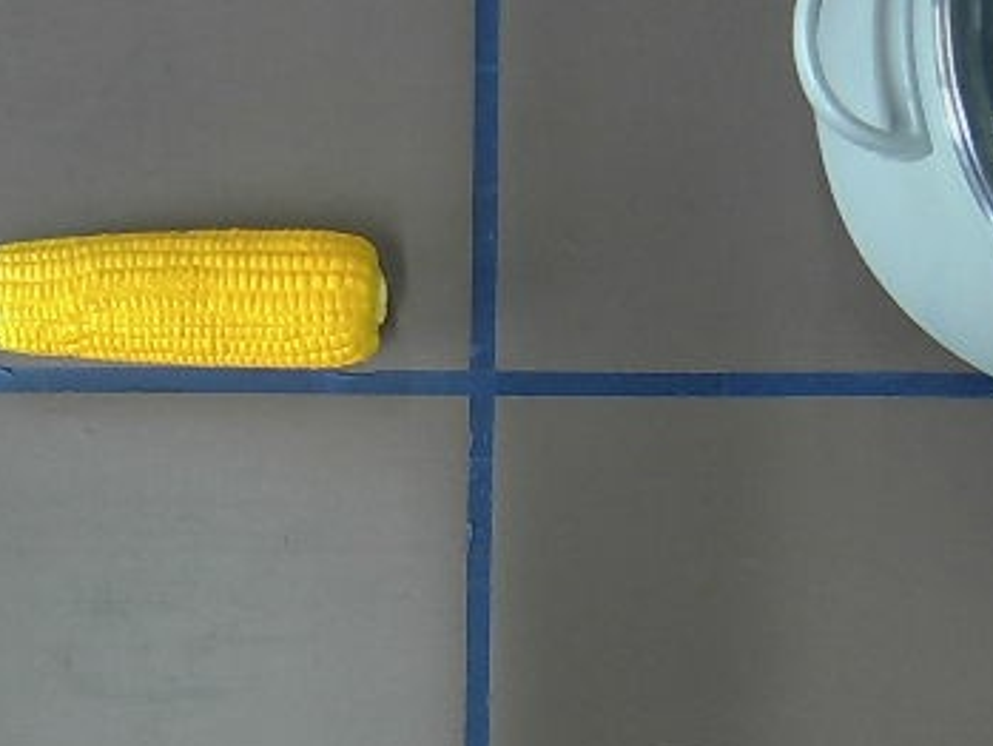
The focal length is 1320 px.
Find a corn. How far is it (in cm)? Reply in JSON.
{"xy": [246, 300], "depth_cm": 47.8}
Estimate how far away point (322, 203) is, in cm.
51.9
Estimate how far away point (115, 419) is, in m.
0.529
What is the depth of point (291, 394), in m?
0.529
